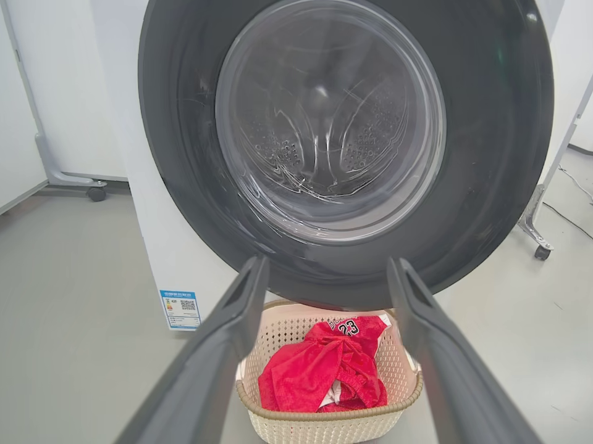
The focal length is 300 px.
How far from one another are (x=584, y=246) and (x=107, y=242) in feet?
5.69

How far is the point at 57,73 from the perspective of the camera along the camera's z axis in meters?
0.94

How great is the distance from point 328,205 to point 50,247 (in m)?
0.84

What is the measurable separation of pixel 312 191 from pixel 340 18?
0.25 metres

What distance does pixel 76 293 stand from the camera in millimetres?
749

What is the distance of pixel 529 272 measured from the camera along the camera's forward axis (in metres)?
0.90

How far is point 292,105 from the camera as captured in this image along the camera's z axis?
46.2 cm

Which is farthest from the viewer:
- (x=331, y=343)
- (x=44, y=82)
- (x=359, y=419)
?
(x=44, y=82)

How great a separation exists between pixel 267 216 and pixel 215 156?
11.4 cm

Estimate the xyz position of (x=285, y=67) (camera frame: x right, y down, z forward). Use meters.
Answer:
(-0.013, -0.216, 0.432)

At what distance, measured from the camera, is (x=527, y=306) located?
0.76 metres

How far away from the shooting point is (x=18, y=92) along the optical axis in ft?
3.05

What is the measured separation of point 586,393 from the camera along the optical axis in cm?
52.4

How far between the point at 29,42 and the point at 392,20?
1.04 meters

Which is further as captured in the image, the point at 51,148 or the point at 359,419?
the point at 51,148

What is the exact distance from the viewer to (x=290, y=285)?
438 mm

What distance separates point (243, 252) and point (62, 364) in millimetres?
432

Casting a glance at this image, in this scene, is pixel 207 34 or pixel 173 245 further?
pixel 173 245

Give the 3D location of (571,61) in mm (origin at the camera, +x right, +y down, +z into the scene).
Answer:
(820, -489, 792)

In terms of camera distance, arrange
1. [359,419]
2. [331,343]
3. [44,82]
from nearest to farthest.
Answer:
[359,419]
[331,343]
[44,82]

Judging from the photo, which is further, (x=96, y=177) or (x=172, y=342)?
(x=96, y=177)

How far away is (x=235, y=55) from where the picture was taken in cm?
41.1

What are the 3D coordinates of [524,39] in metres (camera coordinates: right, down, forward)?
(0.195, -0.159, 0.234)
